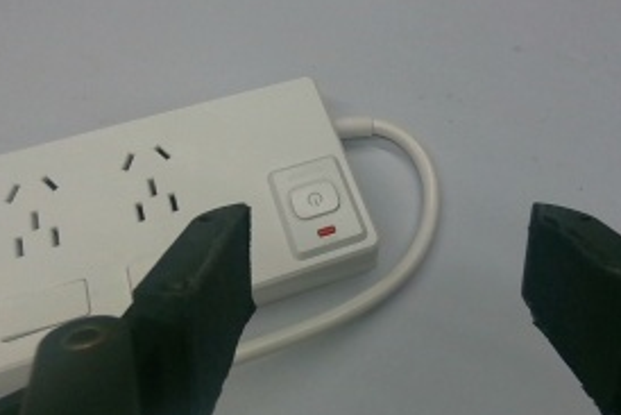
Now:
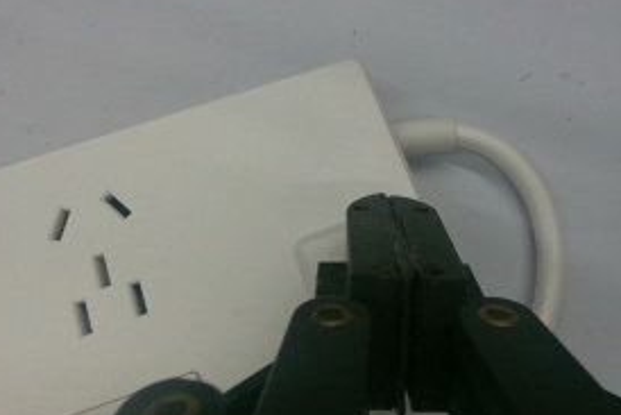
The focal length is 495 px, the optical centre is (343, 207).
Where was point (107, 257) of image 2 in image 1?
[155, 180]
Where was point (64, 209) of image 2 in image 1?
[130, 154]
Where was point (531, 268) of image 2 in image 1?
[420, 208]
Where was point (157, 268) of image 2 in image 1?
[185, 187]
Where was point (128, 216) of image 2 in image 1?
[168, 158]
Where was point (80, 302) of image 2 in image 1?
[138, 204]
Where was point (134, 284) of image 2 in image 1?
[171, 195]
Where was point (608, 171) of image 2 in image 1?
[473, 153]
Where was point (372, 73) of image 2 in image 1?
[324, 92]
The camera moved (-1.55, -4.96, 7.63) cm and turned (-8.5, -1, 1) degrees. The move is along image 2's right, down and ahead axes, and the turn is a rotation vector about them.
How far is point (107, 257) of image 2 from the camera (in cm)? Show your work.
In image 1: (155, 180)
Lens distortion: small
Without the rotation = (155, 180) rotated by (8.5, 1, -1) degrees = (160, 109)
Disparity in y = 109 - 257 = -148 px
Pixels from centre = 109 - 207 = -98 px
Depth = (focal length * move down - pixels from centre * move ahead) / disparity = (495 * (-4.96) - (-98) * 7.63) / (-148) = (-2455.2 - (-747.74)) / (-148) = -1707.46 / (-148) = 11.5 cm
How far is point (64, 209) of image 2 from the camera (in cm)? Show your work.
In image 1: (130, 154)
Lens distortion: small
Without the rotation = (130, 154) rotated by (8.5, 1, -1) degrees = (133, 82)
Disparity in y = 82 - 209 = -127 px
Pixels from centre = 82 - 207 = -125 px
Depth = (focal length * move down - pixels from centre * move ahead) / disparity = (495 * (-4.96) - (-125) * 7.63) / (-127) = (-2455.2 - (-953.75)) / (-127) = -1501.45 / (-127) = 11.8 cm
